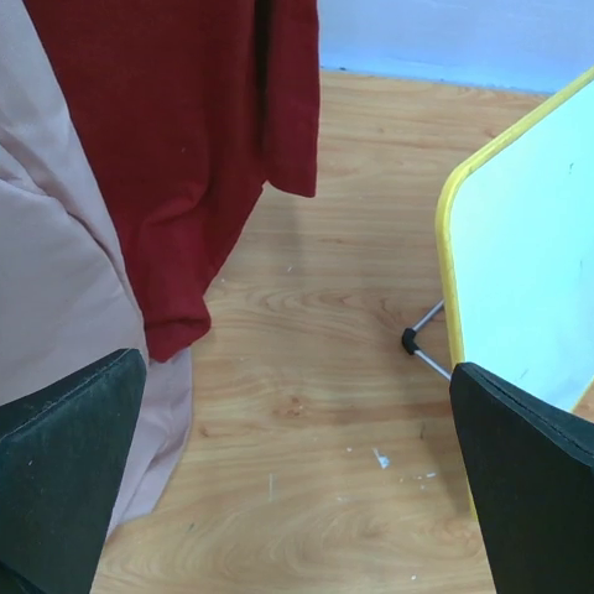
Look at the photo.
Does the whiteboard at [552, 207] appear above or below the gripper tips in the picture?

In the picture, the whiteboard at [552, 207] is above the gripper tips.

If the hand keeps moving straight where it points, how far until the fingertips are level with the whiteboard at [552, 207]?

Roughly 17.8 cm.

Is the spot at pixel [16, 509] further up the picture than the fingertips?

No.

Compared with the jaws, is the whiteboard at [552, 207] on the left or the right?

The whiteboard at [552, 207]? right.

